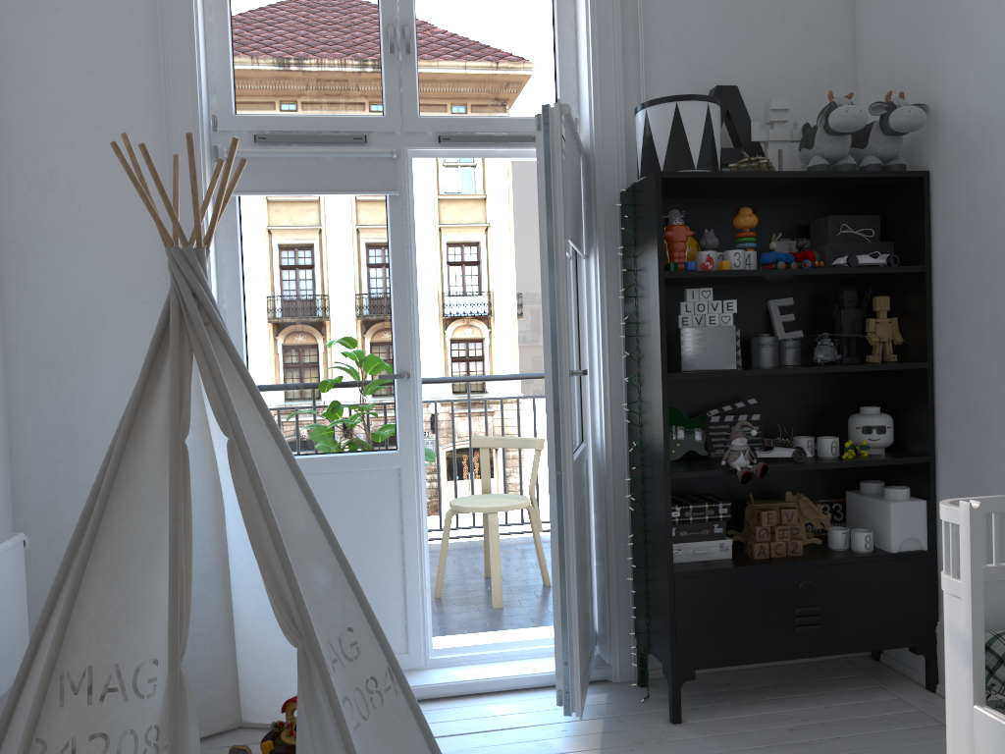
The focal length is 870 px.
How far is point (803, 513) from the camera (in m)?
2.89
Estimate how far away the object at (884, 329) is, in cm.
289.1
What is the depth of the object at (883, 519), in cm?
291.8
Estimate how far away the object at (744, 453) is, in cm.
266.8
